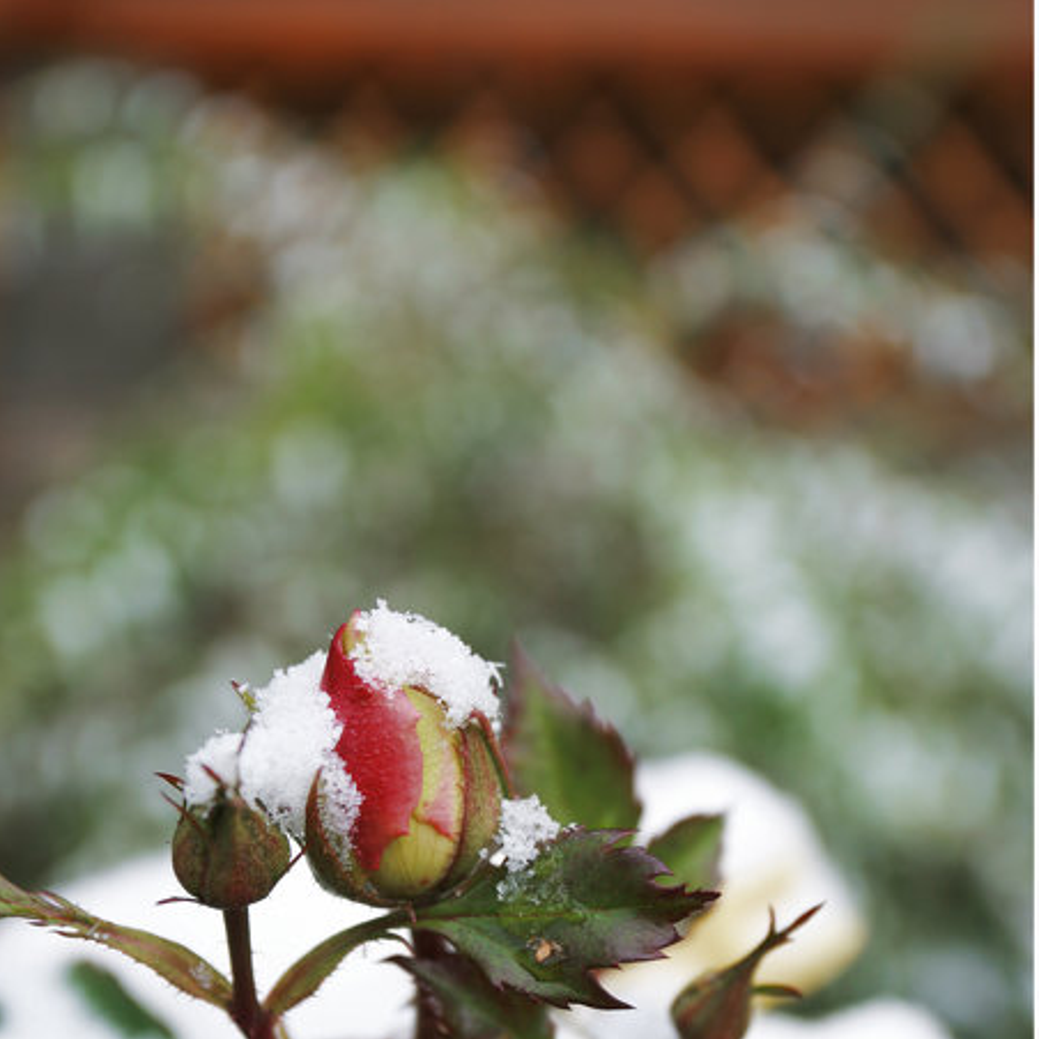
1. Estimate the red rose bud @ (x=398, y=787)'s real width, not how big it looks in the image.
16 mm.
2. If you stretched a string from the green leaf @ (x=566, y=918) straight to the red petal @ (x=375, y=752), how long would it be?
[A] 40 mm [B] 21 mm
B
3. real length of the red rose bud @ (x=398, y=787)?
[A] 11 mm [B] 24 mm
B
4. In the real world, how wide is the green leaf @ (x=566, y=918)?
14 mm.
